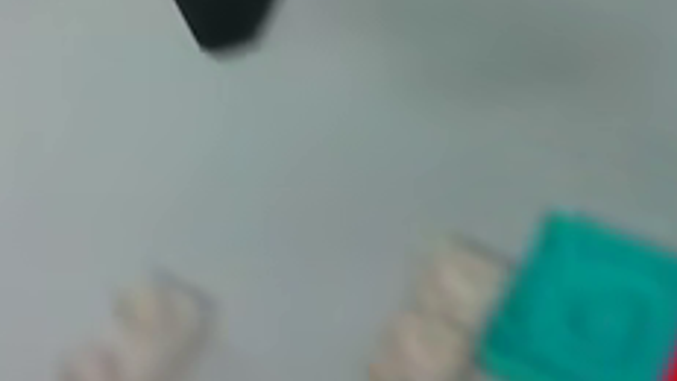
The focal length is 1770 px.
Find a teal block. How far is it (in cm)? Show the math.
Location: (584, 332)
Edges: (513, 281), (672, 355)
Size in pixels = sqrt((672 - 513)^2 + (355 - 281)^2) = 175 px
Actual size ≈ 3.0 cm
Depth = focal length * actual size / size in pixels = 1770 * 3.0 / 175 = 30.3 cm
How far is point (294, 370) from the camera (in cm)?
31.6
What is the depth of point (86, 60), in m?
0.362
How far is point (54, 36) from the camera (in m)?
0.366
